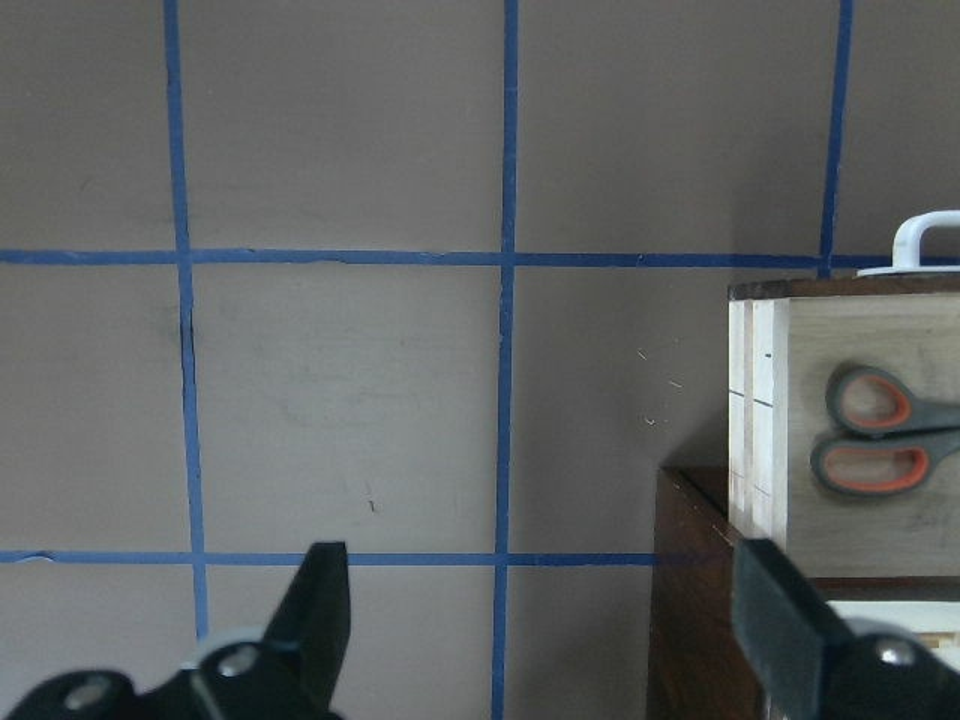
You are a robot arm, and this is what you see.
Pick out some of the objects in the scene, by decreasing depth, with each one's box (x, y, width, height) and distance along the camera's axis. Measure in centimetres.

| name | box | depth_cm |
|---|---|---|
| gray and orange scissors | [810, 366, 150, 130] | 40.6 |
| wooden drawer box | [729, 278, 231, 300] | 37.2 |

